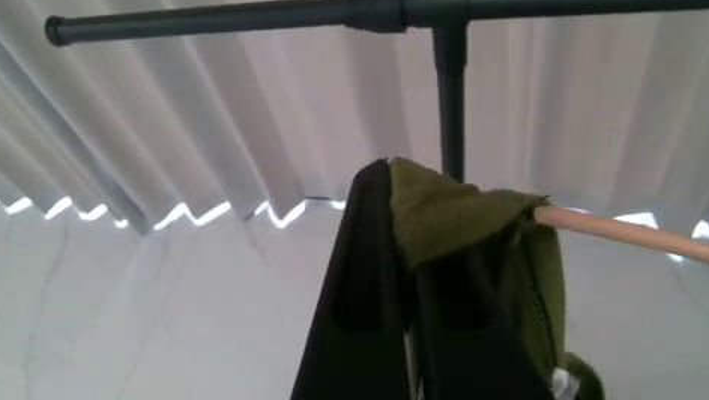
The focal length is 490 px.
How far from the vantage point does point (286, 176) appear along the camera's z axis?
1575 mm

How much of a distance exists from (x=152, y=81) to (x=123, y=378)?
0.845 meters

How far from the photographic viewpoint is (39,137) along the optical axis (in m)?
1.526

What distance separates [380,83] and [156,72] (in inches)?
22.59

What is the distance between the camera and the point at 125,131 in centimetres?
144.9

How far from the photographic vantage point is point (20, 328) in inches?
61.27

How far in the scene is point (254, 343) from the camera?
1.399 metres

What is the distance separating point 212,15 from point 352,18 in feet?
0.376

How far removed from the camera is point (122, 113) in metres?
1.384

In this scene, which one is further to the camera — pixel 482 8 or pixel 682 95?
pixel 682 95

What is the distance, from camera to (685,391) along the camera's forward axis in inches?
44.20

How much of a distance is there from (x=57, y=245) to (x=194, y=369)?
2.637 ft

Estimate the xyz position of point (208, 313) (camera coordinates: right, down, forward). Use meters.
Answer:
(-0.449, 0.348, 1.485)

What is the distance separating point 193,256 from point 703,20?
1.505m

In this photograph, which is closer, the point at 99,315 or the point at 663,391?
the point at 663,391

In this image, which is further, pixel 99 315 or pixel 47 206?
pixel 47 206

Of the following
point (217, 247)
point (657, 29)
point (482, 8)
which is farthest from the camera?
point (217, 247)

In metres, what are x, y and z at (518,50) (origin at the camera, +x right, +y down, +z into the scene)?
(0.359, -0.327, 1.057)

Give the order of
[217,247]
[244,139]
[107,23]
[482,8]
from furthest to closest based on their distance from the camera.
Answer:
[217,247]
[244,139]
[107,23]
[482,8]

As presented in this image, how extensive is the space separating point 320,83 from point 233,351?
792 millimetres

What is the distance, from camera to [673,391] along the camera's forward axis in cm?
112.7

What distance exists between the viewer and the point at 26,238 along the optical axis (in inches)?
70.97

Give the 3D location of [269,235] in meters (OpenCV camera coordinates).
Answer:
(-0.287, 0.120, 1.641)
